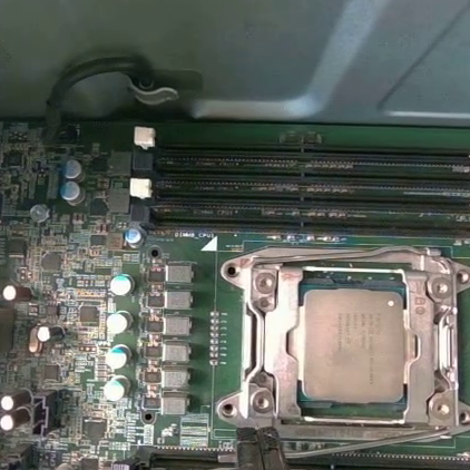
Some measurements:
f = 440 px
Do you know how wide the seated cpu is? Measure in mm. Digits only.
44

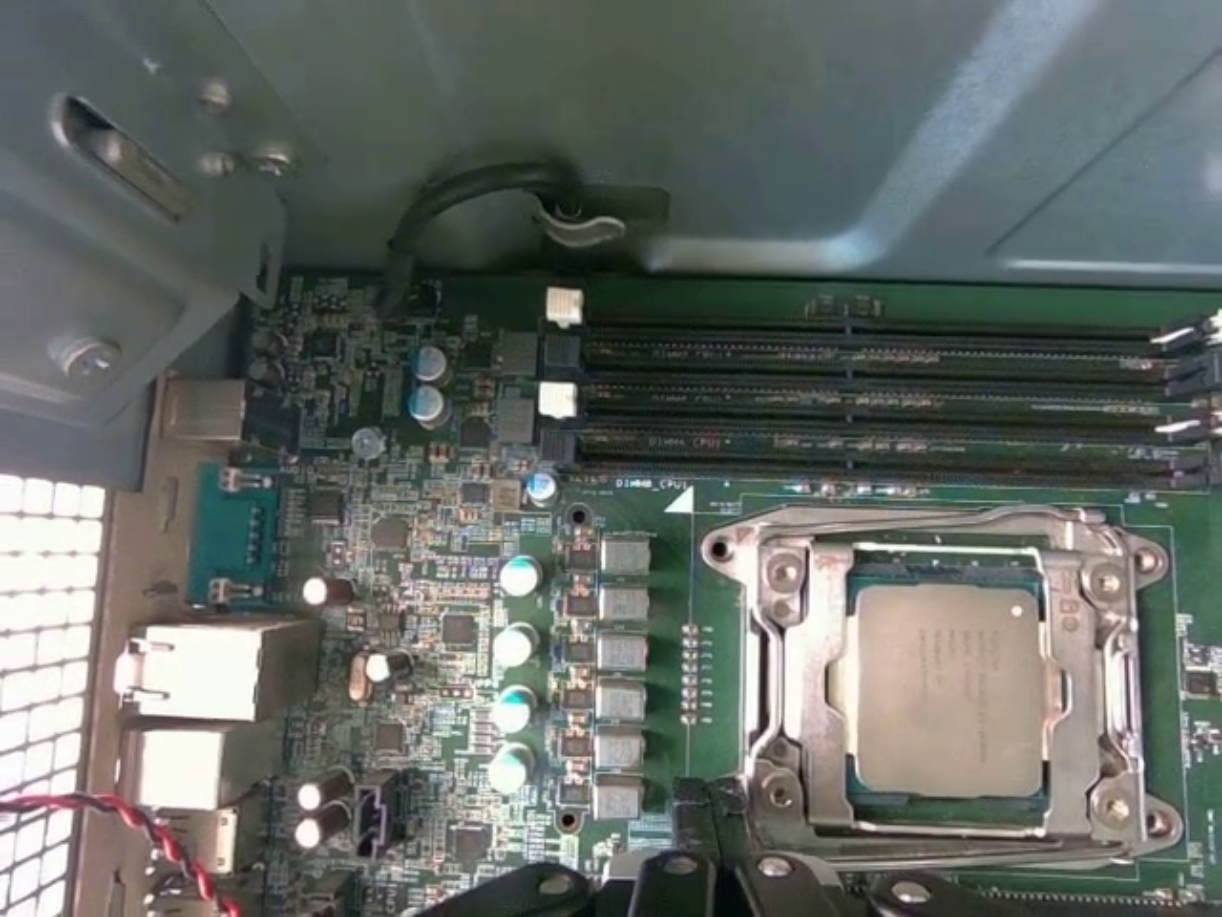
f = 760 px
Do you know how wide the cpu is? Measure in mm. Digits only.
41

